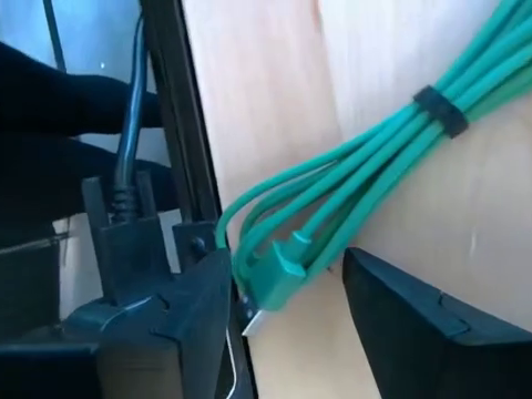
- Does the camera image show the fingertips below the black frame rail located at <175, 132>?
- Yes
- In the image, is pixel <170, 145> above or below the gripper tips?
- Above
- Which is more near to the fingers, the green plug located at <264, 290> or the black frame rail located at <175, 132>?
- The green plug
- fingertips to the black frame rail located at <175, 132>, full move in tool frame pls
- 1.6 inches left / 1.3 inches up / 1.2 inches forward
